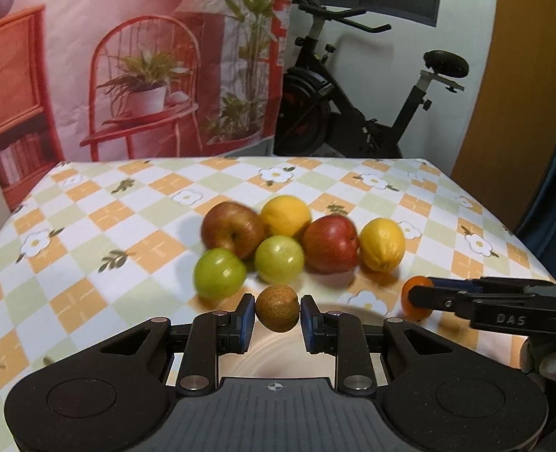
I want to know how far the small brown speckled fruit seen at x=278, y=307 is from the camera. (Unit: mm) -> Close to 147 mm.
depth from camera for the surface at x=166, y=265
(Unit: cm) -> 28.1 cm, roughly.
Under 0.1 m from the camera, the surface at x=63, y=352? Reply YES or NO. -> NO
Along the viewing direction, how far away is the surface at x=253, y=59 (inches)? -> Its depth is about 40.3 in.
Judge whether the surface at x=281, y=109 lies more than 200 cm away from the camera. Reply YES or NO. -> NO
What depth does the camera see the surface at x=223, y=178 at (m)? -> Around 0.439 m.
